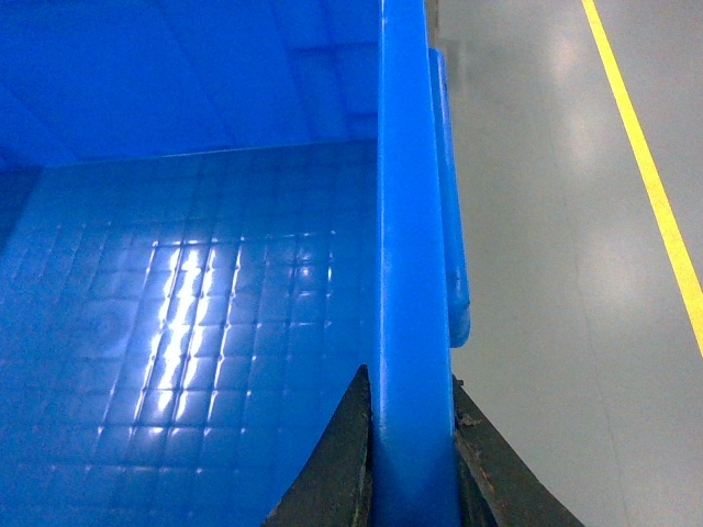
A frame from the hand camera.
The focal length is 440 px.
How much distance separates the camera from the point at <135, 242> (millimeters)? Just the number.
316
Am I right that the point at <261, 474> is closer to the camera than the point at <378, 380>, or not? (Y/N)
N.
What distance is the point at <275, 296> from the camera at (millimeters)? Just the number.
282
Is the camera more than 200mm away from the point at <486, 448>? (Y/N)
N.
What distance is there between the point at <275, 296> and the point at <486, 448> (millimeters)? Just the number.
222
